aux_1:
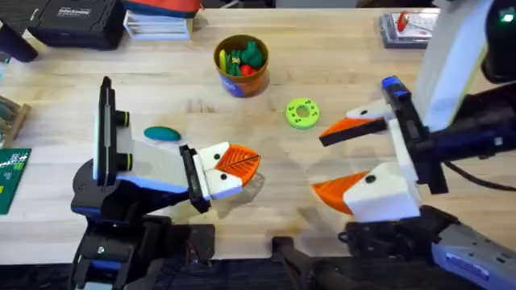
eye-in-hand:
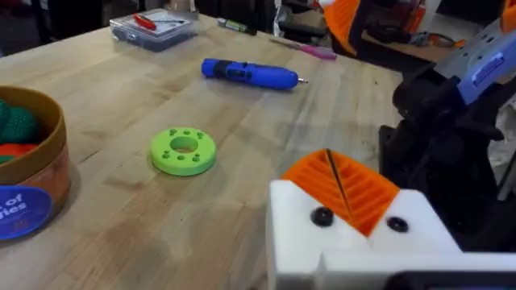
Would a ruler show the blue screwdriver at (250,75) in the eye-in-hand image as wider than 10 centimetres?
no
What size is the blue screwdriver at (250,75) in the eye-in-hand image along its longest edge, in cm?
23.8 centimetres
